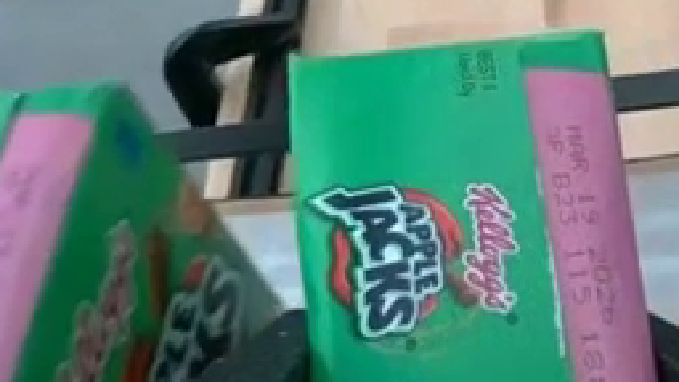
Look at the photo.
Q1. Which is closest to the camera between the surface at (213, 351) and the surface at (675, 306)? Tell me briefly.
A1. The surface at (213, 351), by the look of it.

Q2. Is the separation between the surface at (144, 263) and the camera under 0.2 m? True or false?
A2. true

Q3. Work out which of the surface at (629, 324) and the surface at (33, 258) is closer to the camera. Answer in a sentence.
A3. The surface at (629, 324) is closer.

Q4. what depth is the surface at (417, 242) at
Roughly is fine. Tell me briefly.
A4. 0.10 m.

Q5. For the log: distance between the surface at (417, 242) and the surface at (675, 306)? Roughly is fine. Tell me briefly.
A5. Roughly 0.14 m.

